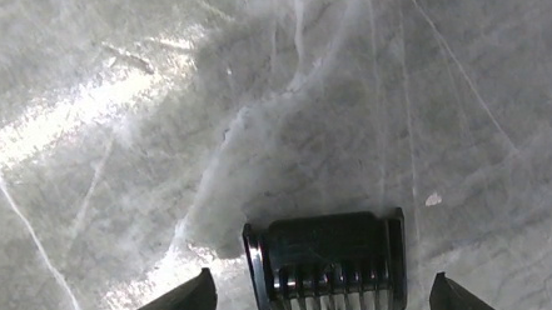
Need depth of the loose comb guard from the camera. Give it in inches. Answer: Roughly 6.0 in
